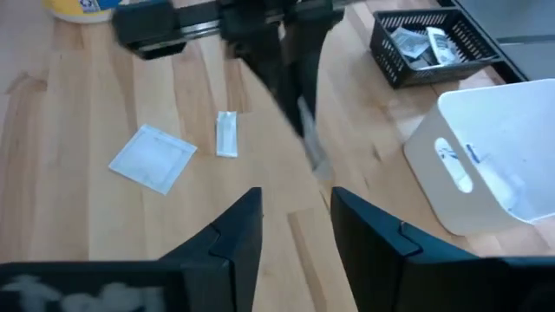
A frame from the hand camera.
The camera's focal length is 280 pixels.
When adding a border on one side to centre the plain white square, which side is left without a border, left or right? Right
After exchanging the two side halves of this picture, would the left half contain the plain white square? No
